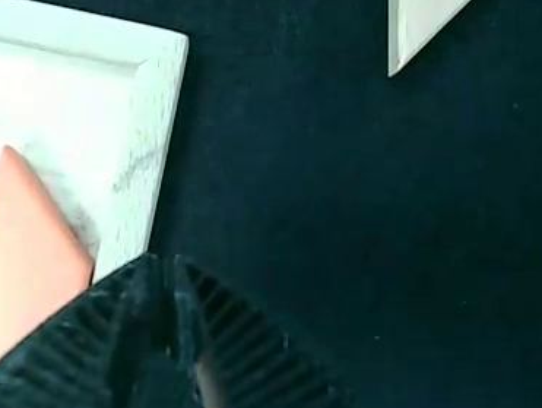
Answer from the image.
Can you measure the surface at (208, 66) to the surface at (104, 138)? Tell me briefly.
I'd say 0.030 m.
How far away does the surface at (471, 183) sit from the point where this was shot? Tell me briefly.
It's about 0.163 m away.
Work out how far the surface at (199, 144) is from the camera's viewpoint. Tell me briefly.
0.159 m from the camera.
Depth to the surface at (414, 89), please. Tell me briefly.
0.162 m from the camera.
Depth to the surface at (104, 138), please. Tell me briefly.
Approximately 0.155 m.
